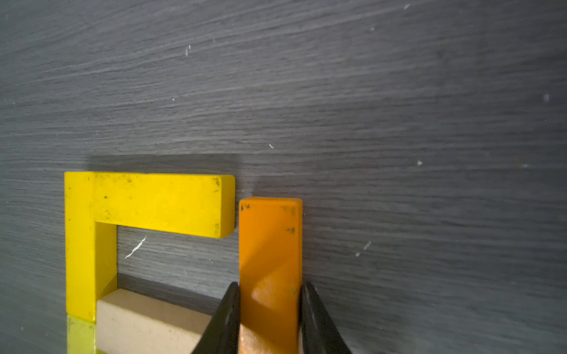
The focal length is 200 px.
To bring the tool in line with the yellow block at x=159, y=203, nudge it left.
The fingertips would draw level with the yellow block at x=159, y=203 after a forward move of 2.7 cm.
